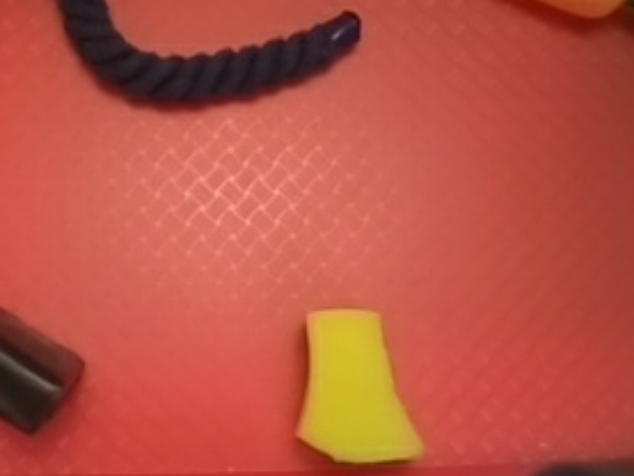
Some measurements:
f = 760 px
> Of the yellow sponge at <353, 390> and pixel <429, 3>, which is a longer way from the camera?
pixel <429, 3>
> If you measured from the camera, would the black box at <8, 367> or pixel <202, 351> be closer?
the black box at <8, 367>
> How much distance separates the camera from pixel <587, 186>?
0.319 m
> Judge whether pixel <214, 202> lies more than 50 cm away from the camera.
nope
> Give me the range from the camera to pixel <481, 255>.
0.308 m
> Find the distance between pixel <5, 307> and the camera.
0.280 m
